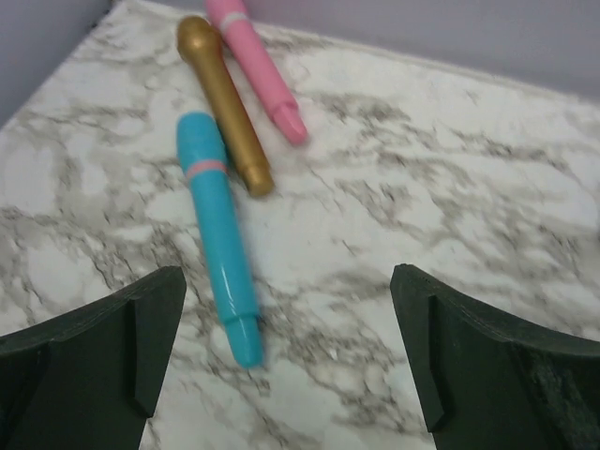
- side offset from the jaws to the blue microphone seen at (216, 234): 2.5 in left
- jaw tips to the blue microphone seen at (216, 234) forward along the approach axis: 4.2 in
